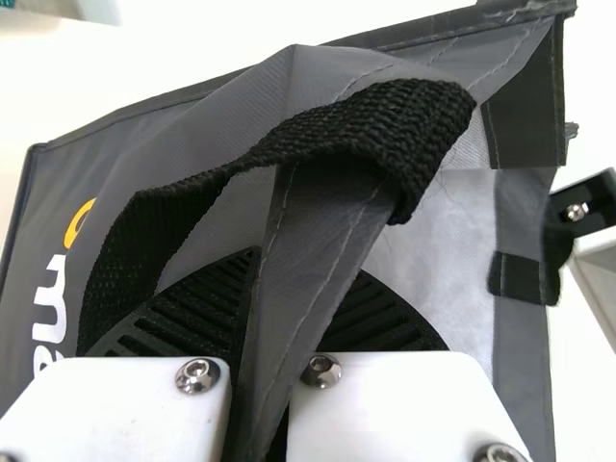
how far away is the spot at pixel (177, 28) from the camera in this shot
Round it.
61 cm

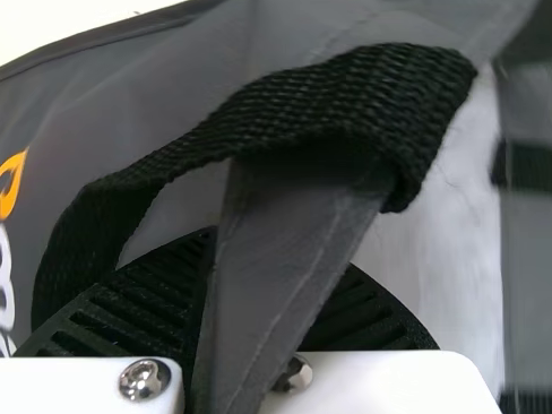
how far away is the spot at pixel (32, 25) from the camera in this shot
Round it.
46 cm

